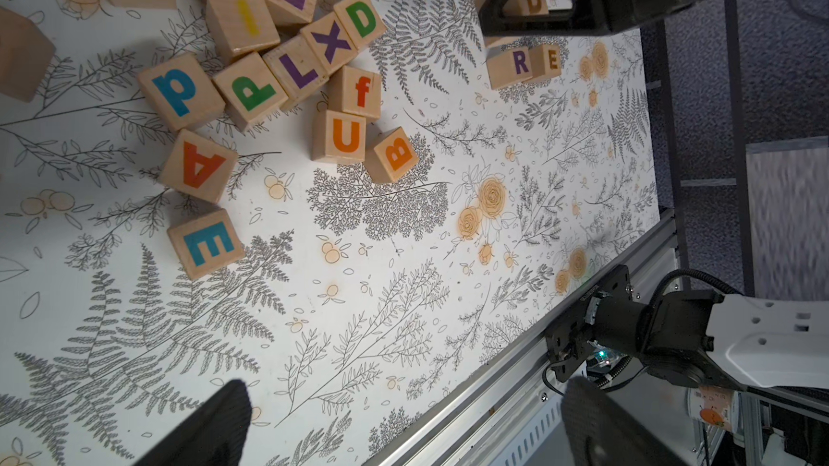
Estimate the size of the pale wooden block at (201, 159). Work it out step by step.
Real size ≈ 2.9 cm
Edges: (187, 193), (210, 140)
Size in the image = √((210 − 187)² + (193 − 140)²) = 58 px
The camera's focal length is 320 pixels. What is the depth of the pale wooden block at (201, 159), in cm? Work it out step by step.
Distance from the camera = focal length × real size ÷ size in the image = 320 × 2.9 ÷ 58 = 16.0 cm
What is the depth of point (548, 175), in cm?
39.2
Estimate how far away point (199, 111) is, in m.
0.174
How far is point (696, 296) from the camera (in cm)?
36.1
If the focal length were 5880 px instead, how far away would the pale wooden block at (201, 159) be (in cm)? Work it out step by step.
Distance from the camera = focal length × real size ÷ size in the image = 5880 × 2.9 ÷ 58 = 294.0 cm
